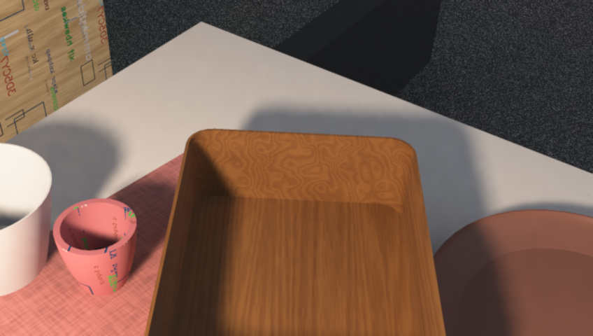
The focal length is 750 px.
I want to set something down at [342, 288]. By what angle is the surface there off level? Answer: Approximately 0°.
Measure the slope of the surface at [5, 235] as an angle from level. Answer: Approximately 82°.
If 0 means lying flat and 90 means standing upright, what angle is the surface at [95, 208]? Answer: Approximately 86°.
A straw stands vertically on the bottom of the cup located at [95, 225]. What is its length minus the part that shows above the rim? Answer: Approximately 48 mm.
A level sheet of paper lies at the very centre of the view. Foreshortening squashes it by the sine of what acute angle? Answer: Approximately 40°.
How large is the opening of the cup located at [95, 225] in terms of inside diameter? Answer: Approximately 50 mm.
